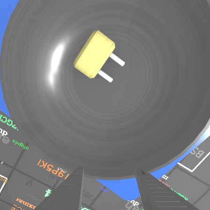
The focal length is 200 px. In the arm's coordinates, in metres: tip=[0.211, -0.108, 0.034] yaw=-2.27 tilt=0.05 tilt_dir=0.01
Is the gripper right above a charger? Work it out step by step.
Charger: at (96, 55)
Going straight down, the gripper lands at: (106, 129)
Error right in the image: about -0.011 m
Error up in the image: about 0.077 m
Image right, in the arm's axes = (cos(yaw), sin(yaw)) = (cos(-2.27), sin(-2.27)) = (-0.644, -0.765)
Image up, in the arm's axes = (-sin(yaw), cos(yaw)) = (0.765, -0.644)
Move = error right * image right + error up * image up = -0.011 * (-0.644, -0.765) + 0.077 * (0.765, -0.644) = (0.066, -0.041) m
New position = tip + move = (0.211, -0.108) + (0.066, -0.041) = (0.277, -0.149) m
Distance to move = sqrt(0.066^2 + (-0.041)^2) = 0.078 m
Lined up (within 0.02 m)? 0.078 >= 0.02, so no
